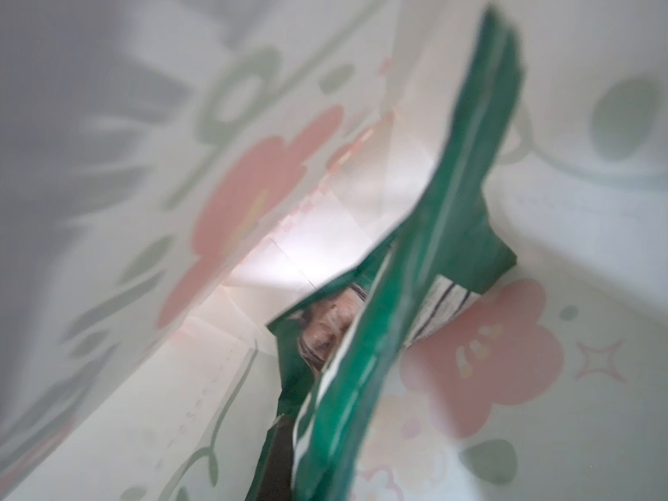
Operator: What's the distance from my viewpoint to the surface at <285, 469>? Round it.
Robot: 6 centimetres
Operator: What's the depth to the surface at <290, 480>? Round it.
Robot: 6 centimetres
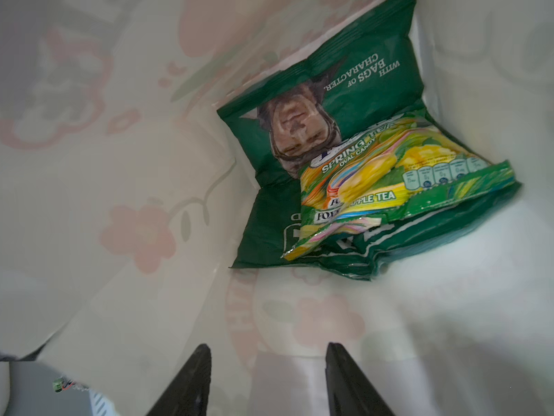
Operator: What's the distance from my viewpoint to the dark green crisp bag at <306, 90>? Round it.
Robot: 24 centimetres
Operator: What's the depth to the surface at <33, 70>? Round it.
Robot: 8 centimetres
